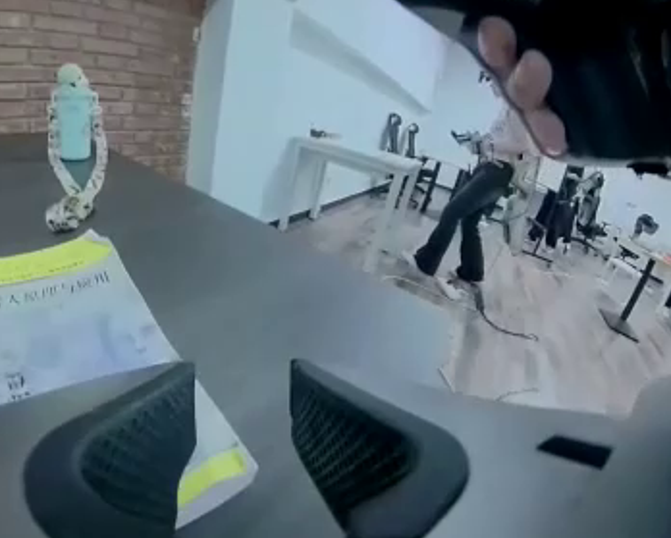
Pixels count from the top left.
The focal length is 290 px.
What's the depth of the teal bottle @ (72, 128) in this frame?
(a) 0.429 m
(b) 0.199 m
(a)
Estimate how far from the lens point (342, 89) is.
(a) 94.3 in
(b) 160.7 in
(a)
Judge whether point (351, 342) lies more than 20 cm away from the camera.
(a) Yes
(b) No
(a)
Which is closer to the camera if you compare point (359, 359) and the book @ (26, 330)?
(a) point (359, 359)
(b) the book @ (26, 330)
(b)
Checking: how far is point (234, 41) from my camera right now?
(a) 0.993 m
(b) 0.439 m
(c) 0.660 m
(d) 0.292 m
(a)
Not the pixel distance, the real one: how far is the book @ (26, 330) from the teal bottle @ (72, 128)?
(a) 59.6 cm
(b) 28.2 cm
(a)
